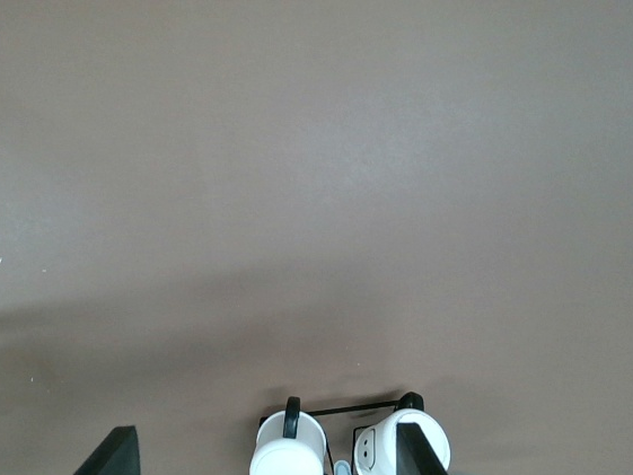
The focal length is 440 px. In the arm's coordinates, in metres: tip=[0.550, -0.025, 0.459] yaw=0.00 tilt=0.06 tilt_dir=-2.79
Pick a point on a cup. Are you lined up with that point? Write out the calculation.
Cup: pixel (288, 459)
Where the gripper would land: (304, 270)
Error right in the picture ≈ -0.017 m
Error up in the picture ≈ -0.205 m
Picture right, in the arm's axes = (cos(yaw), sin(yaw)) = (cos(0.00), sin(0.00)) = (1.000, 0.000)
Picture up, in the arm's axes = (-sin(yaw), cos(yaw)) = (0.000, 1.000)
Move = error right * picture right + error up * picture up = -0.017 * (1.000, 0.000) + (-0.205) * (0.000, 1.000) = (-0.017, -0.205) m
New position = tip + move = (0.550, -0.025) + (-0.017, -0.205) = (0.533, -0.230) m
Distance to move = sqrt((-0.017)^2 + (-0.205)^2) = 0.206 m
Lined up (within 0.02 m)? 0.206 >= 0.02, so no
